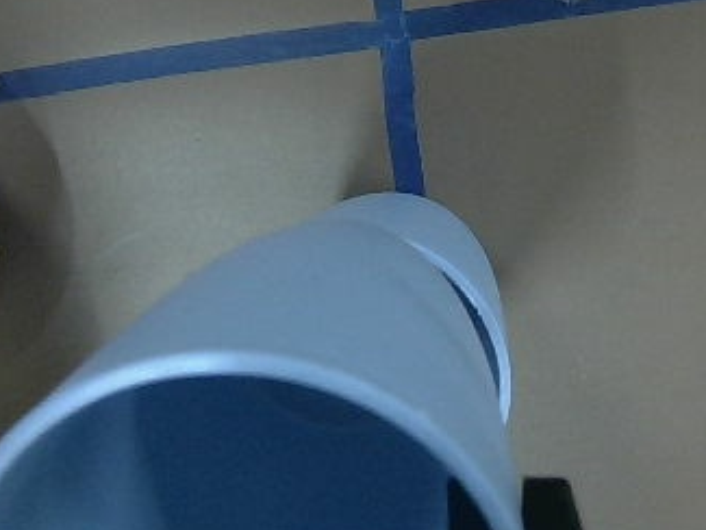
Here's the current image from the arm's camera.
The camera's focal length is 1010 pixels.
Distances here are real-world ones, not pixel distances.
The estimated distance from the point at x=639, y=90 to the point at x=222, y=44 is 13.6 centimetres.
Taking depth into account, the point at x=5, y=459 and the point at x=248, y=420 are 9.6 centimetres apart.
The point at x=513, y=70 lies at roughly 31.7 centimetres from the camera.
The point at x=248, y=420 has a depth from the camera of 22.5 centimetres.
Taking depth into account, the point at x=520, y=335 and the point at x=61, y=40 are 18.1 centimetres apart.
